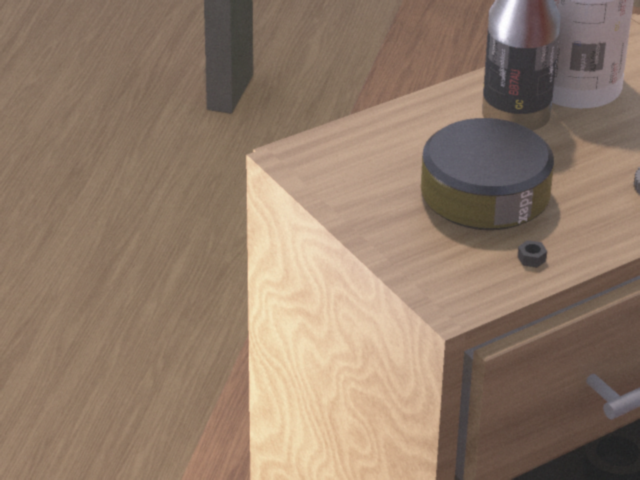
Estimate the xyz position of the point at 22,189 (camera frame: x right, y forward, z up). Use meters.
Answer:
(-0.536, 3.562, 0.091)

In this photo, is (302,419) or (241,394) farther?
(241,394)

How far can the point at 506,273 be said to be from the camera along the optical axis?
1.233m

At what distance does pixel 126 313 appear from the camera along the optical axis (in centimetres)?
328.9

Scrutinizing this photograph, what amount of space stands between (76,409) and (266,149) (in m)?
1.829

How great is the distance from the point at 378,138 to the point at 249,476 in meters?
0.601

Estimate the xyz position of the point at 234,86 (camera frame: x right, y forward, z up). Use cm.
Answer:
(-16.2, 373.9, 29.0)

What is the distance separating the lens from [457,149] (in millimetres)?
1278

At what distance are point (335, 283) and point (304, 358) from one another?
0.097m

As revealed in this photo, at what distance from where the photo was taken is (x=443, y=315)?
119.9cm

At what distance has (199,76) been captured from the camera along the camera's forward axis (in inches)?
152.16

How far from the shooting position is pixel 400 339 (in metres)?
1.228

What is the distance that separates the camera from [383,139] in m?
1.347

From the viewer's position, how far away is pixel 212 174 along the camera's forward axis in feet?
11.829

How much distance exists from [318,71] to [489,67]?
2555 mm

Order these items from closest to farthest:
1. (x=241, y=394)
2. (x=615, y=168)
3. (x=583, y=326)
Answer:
(x=583, y=326)
(x=615, y=168)
(x=241, y=394)

